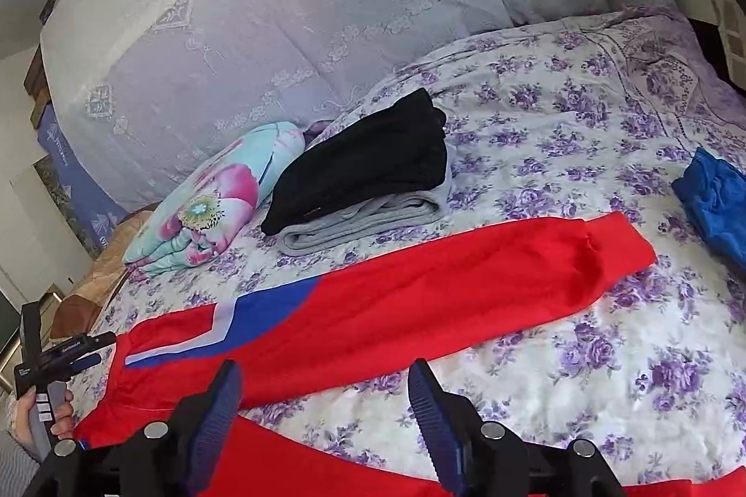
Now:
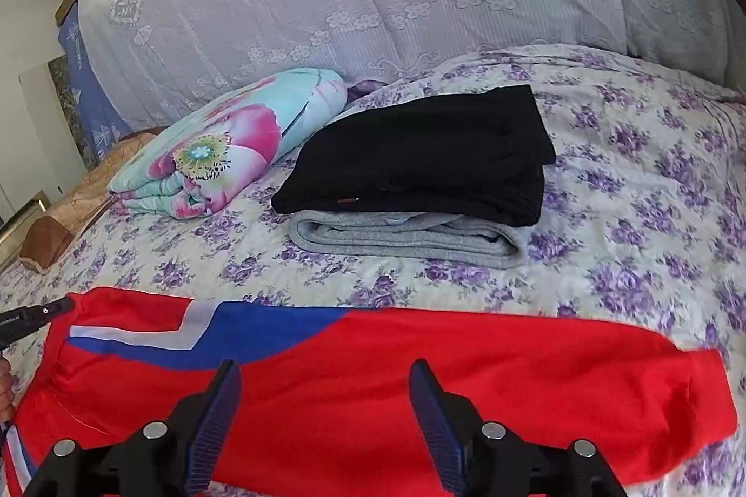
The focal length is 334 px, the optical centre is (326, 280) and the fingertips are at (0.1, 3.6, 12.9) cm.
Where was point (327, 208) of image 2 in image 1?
[301, 221]
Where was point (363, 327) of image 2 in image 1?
[337, 280]
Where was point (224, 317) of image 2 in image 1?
[242, 307]
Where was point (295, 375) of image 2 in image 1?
[298, 325]
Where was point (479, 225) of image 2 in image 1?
[406, 197]
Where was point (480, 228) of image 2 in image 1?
[407, 200]
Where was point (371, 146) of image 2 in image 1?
[320, 169]
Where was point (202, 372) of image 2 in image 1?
[235, 348]
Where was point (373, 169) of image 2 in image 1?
[326, 184]
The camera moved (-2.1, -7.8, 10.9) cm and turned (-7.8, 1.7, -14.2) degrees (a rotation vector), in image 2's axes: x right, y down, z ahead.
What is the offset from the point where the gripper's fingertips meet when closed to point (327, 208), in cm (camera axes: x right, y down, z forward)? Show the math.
Match in image 1: (301, 221)
Lens distortion: small
With the camera's turn undone = (301, 221) rotated by (7.8, -1.7, 14.2) degrees = (312, 167)
Disparity in y = 167 - 208 = -41 px
Pixels from centre = 167 - 280 = -113 px
Depth = (focal length × move down - pixels from centre × move ahead) / disparity = (334 × (-7.8) - (-113) × 10.9) / (-41) = (-2605.2 - (-1231.7)) / (-41) = -1373.5 / (-41) = 33.5 cm
Right of the camera = (x - centre x) × depth / focal length = (327 - 326) × 33.5 / 334 = 0.1 cm
Down from the camera = (y - centre y) × depth / focal length = (208 - 280) × 33.5 / 334 = -7.2 cm
From the fingertips = (right, down, depth) - fingertips = (0.1, -7.2, 33.5) - (0.1, 3.6, 12.9) = (0.0, -10.8, 20.6) cm
Between the fingers? no
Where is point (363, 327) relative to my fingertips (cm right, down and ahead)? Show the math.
Match in image 1: (337, 280)
Lens distortion: small
With the camera's turn undone = (337, 280) rotated by (7.8, -1.7, 14.2) degrees = (333, 236)
Disparity in y = 236 - 327 = -91 px
Pixels from centre = 236 - 280 = -44 px
Depth = (focal length × move down - pixels from centre × move ahead) / disparity = (334 × (-7.8) - (-44) × 10.9) / (-91) = (-2605.2 - (-479.6)) / (-91) = -2125.6 / (-91) = 23.4 cm
Right of the camera = (x - centre x) × depth / focal length = (363 - 326) × 23.4 / 334 = 2.6 cm
Down from the camera = (y - centre y) × depth / focal length = (327 - 280) × 23.4 / 334 = 3.3 cm
From the fingertips = (right, down, depth) - fingertips = (2.6, 3.3, 23.4) - (0.1, 3.6, 12.9) = (2.5, -0.3, 10.5) cm
Between the fingers? no
